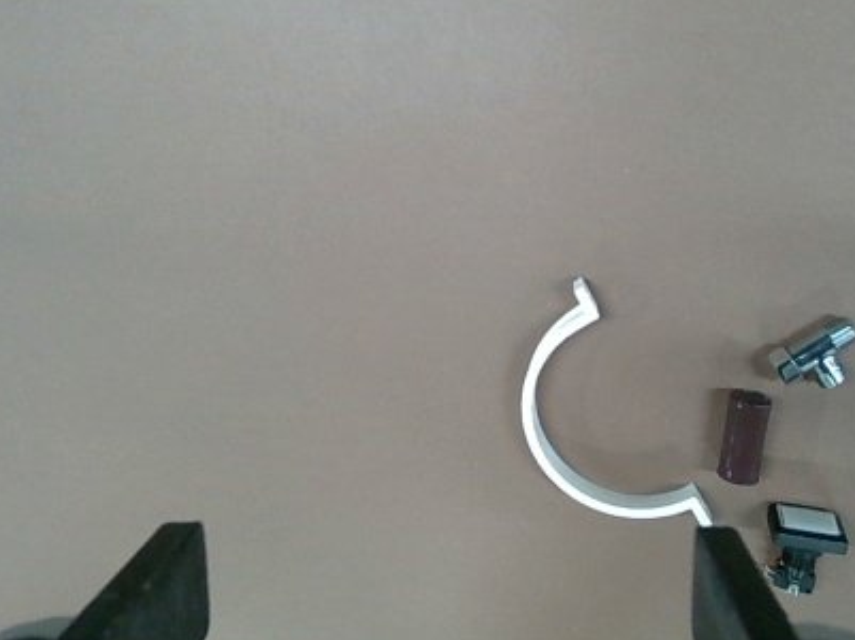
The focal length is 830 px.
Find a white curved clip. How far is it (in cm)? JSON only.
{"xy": [625, 506], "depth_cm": 60.2}
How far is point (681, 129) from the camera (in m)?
0.566
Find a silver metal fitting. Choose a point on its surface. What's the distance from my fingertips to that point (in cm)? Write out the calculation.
Where the fingertips would meet: at (449, 573), depth ≈ 16.4 cm
Silver metal fitting: at (809, 353), depth ≈ 56.5 cm
Ahead = object depth - fingertip depth = 56.5 - 16.4 = 40.1 cm
Right of the fingertips ≈ 22.1 cm
Down from the fingertips ≈ 0.1 cm
Straight-line distance = sqrt(ahead^2 + right^2 + down^2) = sqrt(40.1^2 + 22.1^2 + 0.1^2) = 45.8 cm
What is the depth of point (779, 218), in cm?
56.8
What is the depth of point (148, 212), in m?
0.634
